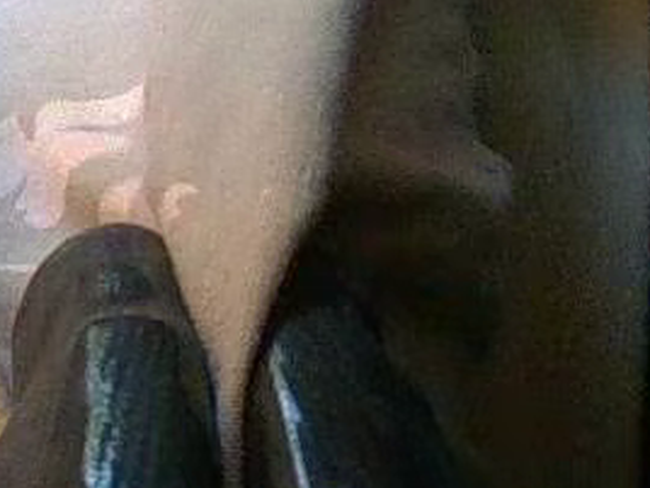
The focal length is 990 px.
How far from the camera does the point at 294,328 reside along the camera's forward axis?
0.231 ft

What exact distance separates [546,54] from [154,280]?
0.468m

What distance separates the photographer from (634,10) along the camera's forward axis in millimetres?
531

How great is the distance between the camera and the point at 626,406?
404 millimetres

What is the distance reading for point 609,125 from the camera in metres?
0.489

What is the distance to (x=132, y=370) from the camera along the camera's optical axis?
0.209 ft

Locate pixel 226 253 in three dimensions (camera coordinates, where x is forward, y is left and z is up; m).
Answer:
(0.079, 0.008, -0.001)

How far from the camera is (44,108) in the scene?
0.124 m

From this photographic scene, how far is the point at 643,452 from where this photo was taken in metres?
0.384

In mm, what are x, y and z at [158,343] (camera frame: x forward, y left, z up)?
(67, 12, -7)

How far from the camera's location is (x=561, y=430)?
401mm

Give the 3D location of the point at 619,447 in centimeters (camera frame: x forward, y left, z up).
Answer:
(39.5, -11.0, -7.9)

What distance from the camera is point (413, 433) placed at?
0.211 feet
